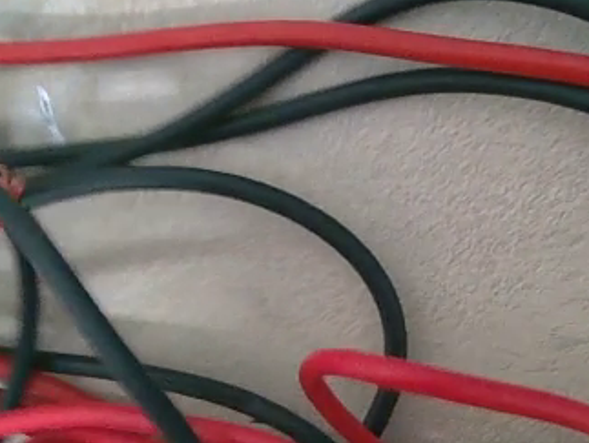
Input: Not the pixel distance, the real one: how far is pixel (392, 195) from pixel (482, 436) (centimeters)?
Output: They're about 3.6 cm apart.
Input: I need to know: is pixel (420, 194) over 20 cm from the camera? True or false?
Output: False.
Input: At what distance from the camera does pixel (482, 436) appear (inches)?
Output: The depth is 3.9 in.
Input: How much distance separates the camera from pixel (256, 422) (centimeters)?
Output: The depth is 10.8 cm.
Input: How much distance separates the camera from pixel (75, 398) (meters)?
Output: Depth: 0.114 m.
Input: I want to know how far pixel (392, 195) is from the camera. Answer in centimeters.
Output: The camera is 9.7 cm from pixel (392, 195).
